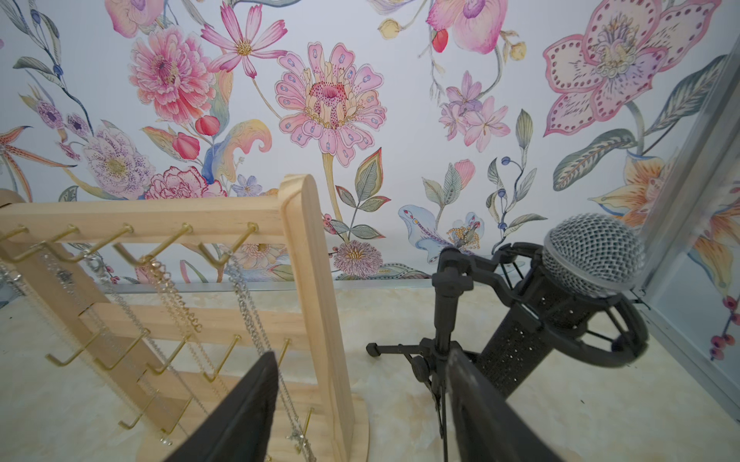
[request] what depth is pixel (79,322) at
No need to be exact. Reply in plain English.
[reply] Pixel (79,322) lies at roughly 21 centimeters from the camera.
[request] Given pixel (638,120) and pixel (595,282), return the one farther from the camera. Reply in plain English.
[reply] Of pixel (638,120) and pixel (595,282), the one farther from the camera is pixel (638,120).
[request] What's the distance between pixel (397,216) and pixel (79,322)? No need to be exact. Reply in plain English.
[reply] Pixel (79,322) lies at a distance from pixel (397,216) of about 37 centimeters.
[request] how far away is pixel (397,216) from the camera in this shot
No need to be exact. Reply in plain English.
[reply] Along the camera's viewing axis, pixel (397,216) is 43 centimeters out.
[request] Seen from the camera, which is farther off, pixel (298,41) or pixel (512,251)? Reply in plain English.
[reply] Of pixel (298,41) and pixel (512,251), the more distant from the viewpoint is pixel (298,41).
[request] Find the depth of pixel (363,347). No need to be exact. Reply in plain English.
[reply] In this image, the depth of pixel (363,347) is roughly 37 centimeters.
